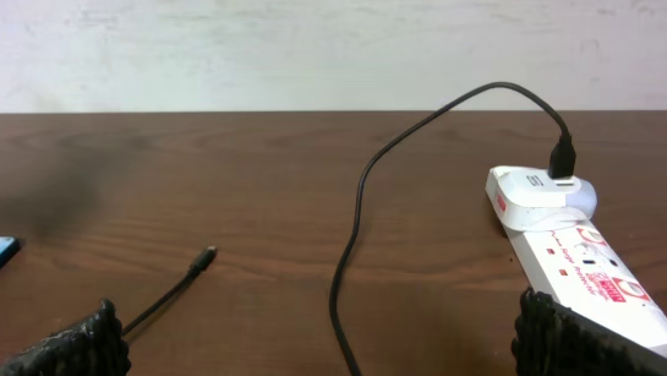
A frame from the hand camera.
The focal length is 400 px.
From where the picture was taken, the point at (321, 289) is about 31 centimetres away.
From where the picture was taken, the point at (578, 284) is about 28 centimetres away.
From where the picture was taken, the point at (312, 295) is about 30 centimetres away.
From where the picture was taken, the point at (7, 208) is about 41 centimetres away.
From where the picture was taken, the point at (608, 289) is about 27 centimetres away.
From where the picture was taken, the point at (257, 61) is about 58 centimetres away.
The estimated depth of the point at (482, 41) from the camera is 55 centimetres.
